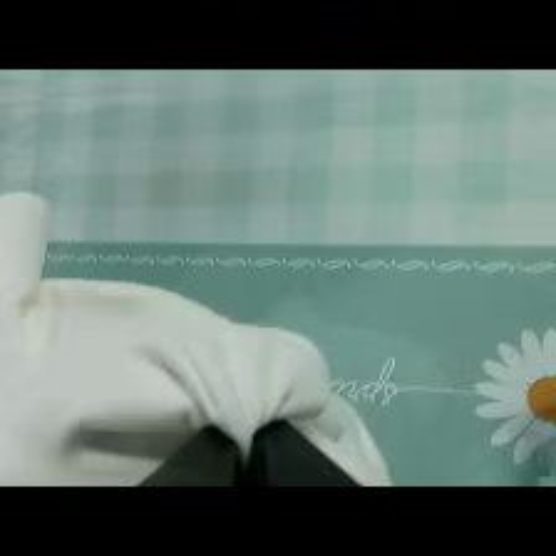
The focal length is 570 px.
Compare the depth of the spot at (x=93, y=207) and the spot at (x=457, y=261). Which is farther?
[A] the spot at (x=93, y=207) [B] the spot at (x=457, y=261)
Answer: [A]
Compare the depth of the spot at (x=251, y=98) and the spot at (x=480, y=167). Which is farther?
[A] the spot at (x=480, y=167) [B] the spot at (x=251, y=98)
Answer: [B]
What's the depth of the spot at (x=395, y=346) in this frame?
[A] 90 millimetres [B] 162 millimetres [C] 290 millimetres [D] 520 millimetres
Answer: [D]
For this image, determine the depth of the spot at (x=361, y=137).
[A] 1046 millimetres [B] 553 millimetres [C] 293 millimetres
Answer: [B]
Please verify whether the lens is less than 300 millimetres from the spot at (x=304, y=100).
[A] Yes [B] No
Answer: [B]
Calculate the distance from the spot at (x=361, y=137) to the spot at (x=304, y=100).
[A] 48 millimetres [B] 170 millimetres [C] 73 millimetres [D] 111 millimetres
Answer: [C]
